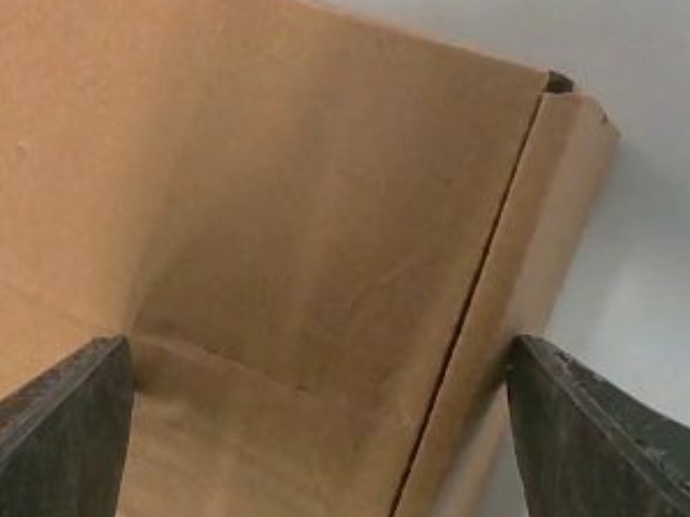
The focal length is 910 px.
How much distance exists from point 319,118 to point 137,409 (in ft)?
0.19

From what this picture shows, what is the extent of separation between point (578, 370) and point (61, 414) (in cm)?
6.9

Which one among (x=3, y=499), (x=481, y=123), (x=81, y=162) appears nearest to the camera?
(x=3, y=499)

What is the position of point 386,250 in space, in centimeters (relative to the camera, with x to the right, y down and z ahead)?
(0.6, -0.1, 13.7)

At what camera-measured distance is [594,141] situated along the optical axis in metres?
0.15

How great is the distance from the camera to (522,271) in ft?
0.44

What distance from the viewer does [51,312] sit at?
0.534ft

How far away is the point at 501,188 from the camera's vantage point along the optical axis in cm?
13.1

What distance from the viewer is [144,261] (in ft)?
0.51

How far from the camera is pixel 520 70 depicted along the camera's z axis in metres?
0.13

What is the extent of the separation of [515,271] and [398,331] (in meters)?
0.02

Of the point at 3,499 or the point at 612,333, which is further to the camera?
the point at 612,333

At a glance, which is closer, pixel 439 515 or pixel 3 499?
pixel 3 499

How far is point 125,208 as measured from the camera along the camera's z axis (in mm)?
157

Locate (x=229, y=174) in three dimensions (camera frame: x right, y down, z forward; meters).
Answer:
(-0.019, -0.014, 0.149)

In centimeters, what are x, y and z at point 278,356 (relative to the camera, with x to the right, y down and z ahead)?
(-1.1, 1.6, 14.4)

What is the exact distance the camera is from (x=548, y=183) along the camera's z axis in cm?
13.2

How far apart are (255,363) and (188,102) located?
46mm

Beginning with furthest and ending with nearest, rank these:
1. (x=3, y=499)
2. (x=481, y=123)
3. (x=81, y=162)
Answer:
(x=81, y=162) → (x=481, y=123) → (x=3, y=499)

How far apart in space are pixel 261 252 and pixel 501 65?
0.155ft

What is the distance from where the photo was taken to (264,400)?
0.474ft

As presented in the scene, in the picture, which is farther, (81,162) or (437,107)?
(81,162)

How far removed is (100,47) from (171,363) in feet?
0.19
